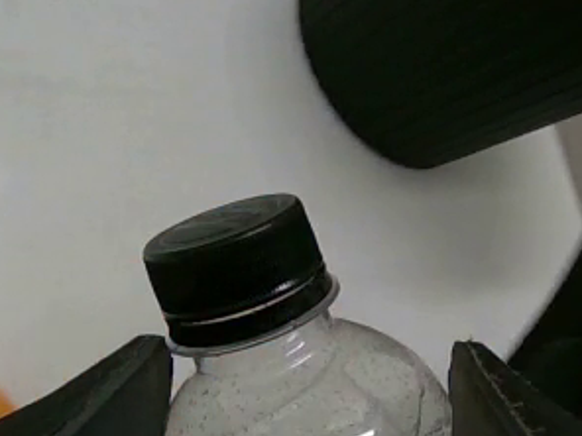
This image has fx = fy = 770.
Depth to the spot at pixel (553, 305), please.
About 24.8 cm from the camera.
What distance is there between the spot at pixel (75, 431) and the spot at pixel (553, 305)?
18.9 cm
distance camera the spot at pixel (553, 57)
Approximately 42.8 cm.
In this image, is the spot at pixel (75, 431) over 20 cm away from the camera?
Nope.
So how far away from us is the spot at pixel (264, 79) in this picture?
The depth is 50.4 cm.
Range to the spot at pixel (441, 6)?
45.6 cm, roughly.
